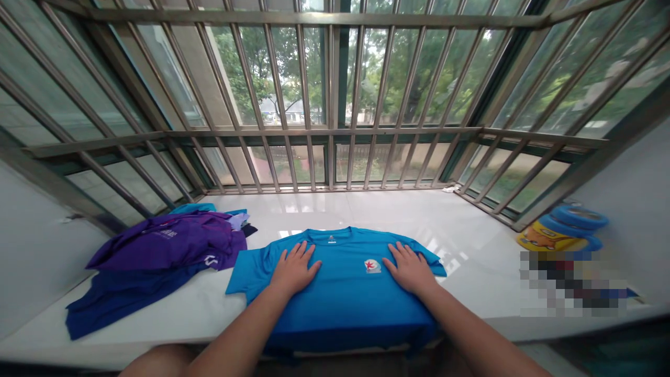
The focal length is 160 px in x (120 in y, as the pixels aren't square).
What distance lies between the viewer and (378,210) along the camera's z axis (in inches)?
43.69

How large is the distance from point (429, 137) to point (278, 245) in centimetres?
92.4

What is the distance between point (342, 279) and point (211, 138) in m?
0.893

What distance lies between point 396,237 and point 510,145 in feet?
2.337

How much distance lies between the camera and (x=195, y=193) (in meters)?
0.915

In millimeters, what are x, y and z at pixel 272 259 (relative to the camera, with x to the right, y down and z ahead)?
(-188, 324, 526)

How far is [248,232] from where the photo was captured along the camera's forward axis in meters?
0.629

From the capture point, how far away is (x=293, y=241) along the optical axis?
1.931 feet

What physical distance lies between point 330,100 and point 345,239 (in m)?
0.707

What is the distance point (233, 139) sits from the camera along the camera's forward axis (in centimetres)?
77.7

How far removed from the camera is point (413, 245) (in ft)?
1.837

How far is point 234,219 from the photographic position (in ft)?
2.180

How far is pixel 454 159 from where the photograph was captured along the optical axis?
0.926 meters

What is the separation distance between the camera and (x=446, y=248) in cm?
105.7

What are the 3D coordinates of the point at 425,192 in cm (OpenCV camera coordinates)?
(57.2, 7.5, 97.3)

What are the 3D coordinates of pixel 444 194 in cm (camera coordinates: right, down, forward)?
(66.7, 8.7, 94.5)
